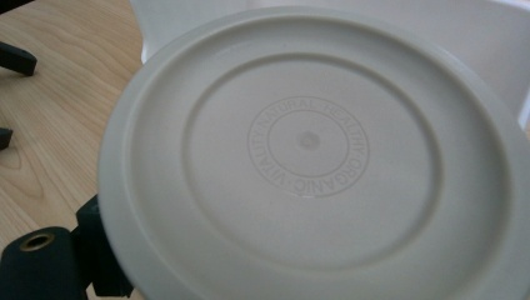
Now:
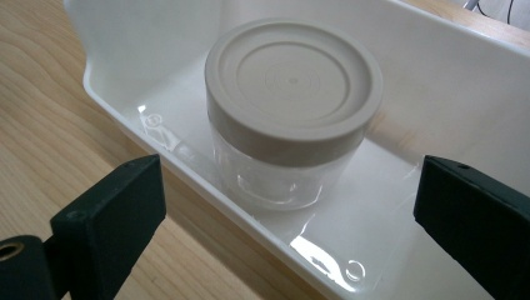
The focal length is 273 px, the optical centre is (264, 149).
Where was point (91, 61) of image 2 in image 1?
[148, 44]
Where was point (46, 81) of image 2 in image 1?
[104, 71]
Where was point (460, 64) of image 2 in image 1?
[457, 23]
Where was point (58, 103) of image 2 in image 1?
[115, 87]
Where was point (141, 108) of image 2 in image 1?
hidden
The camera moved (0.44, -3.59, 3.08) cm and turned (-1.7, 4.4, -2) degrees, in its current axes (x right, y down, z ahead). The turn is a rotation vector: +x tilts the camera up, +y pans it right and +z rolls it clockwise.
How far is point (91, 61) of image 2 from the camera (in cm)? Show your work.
Same point in image 1: (148, 44)
Lens distortion: small
Corrected for the turn = (148, 44) rotated by (1.7, -4.4, 2) degrees = (125, 26)
Shift in y = 26 − 61 = -35 px
Pixels from centre = 26 − 149 = -123 px
Depth = (focal length × move down − pixels from centre × move ahead) ÷ shift = (273 × (-3.59) − (-123) × 3.08) ÷ (-35) = (-980.07 − (-378.84)) ÷ (-35) = -601.23 ÷ (-35) = 17.2 cm
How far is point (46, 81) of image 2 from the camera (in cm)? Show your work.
Same point in image 1: (104, 71)
Lens distortion: small
Corrected for the turn = (104, 71) rotated by (1.7, -4.4, 2) degrees = (76, 52)
Shift in x = 76 − 46 = 30 px
Pixels from centre = 76 − 264 = -188 px
Depth = (focal length × move right − pixels from centre × move ahead) ÷ shift = (273 × 0.44 − (-188) × 3.08) ÷ 30 = (120.12 − (-579.04)) ÷ 30 = 699.16 ÷ 30 = 23.3 cm
